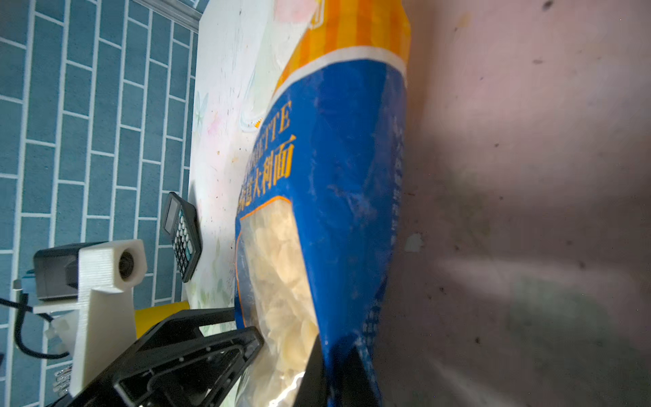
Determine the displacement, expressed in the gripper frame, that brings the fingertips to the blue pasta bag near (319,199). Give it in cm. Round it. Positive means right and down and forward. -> [0, -5, 1]
